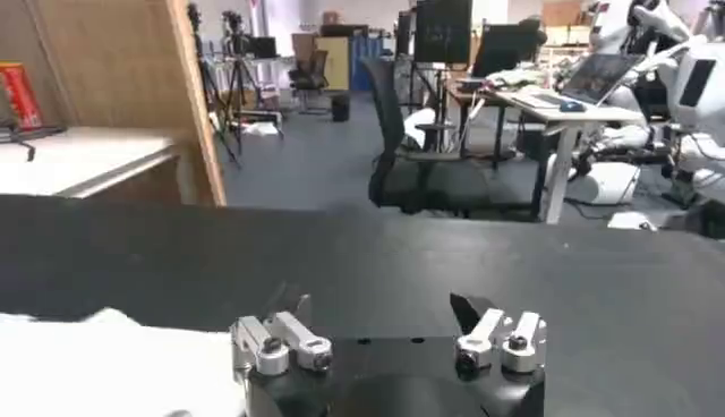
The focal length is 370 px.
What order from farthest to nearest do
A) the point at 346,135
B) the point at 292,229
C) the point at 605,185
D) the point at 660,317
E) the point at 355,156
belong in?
the point at 346,135, the point at 355,156, the point at 605,185, the point at 292,229, the point at 660,317

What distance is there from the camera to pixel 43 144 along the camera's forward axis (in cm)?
111.2

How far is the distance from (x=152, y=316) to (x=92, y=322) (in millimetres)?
58

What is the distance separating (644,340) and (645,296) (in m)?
0.082

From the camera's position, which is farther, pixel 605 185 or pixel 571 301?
pixel 605 185

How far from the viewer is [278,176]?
330.3 cm

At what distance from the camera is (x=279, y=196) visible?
9.491ft

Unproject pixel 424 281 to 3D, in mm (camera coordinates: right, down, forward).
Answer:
(71, 82, 446)

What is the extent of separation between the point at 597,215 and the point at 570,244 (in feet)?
7.436

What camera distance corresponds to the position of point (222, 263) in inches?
19.17

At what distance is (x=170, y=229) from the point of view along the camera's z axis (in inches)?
22.77

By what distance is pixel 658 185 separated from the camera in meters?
2.801

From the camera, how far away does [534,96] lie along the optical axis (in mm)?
1754

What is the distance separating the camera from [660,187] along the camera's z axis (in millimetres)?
2760

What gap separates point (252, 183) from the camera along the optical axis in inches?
124.32

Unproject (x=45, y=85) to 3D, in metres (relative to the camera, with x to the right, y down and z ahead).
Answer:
(-1.220, -0.486, 1.393)

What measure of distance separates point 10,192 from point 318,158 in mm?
3098

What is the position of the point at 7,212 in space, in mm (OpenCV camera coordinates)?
(-621, -1, 633)

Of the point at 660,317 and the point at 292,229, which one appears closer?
the point at 660,317

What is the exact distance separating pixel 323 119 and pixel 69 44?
417.1 cm

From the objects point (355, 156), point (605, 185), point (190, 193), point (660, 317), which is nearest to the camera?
point (660, 317)

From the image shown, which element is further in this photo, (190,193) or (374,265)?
(190,193)

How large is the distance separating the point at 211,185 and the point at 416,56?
161.3cm
